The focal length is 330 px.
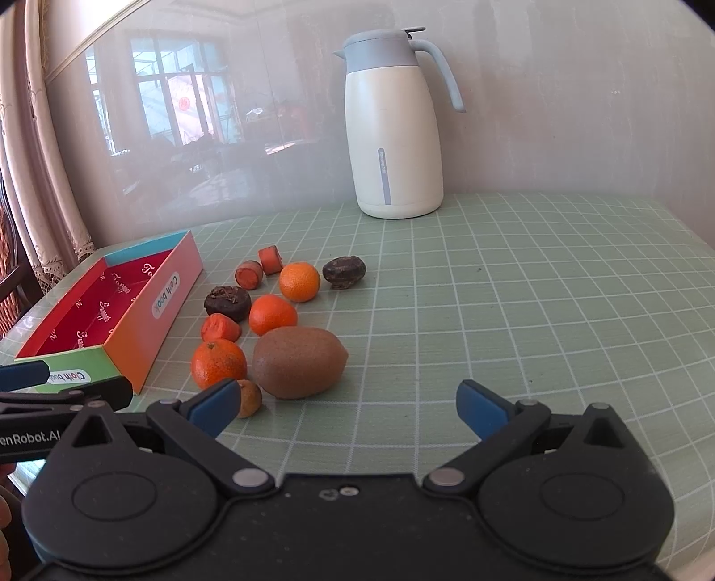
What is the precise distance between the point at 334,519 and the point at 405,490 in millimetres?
14

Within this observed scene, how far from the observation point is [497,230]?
37.8 centimetres

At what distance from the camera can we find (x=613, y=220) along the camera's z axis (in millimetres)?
364

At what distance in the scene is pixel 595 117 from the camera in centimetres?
38.9

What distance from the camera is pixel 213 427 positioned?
101mm

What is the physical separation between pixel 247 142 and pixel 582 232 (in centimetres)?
56.0

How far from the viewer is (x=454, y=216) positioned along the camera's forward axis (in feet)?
1.407

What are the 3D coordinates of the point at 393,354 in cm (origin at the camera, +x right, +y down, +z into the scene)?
(3.2, 3.7, 24.2)

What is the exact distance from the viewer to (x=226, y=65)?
0.452 m

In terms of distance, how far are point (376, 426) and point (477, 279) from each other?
0.589 ft

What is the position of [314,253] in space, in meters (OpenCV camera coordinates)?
(-0.044, -0.062, 0.405)

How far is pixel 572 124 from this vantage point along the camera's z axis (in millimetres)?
409

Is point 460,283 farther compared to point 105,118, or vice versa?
point 105,118

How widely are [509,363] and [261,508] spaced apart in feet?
0.679

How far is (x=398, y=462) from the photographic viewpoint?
0.168 meters

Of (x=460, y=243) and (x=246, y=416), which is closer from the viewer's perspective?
(x=246, y=416)

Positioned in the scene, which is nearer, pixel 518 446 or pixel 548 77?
pixel 518 446

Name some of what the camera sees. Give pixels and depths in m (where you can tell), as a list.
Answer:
- green grid mat (514, 291): 0.276 m
- brown kiwi (300, 362): 0.198 m
- small tan fruit (248, 398)
